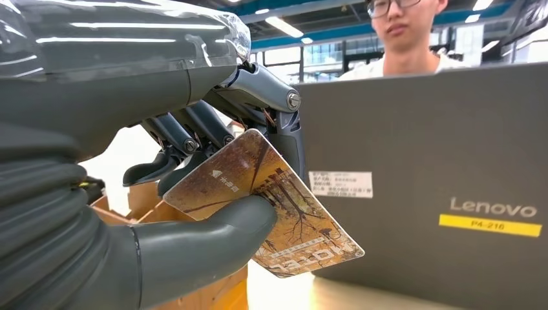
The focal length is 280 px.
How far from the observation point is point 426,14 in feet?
2.022

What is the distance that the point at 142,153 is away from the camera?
61.5cm
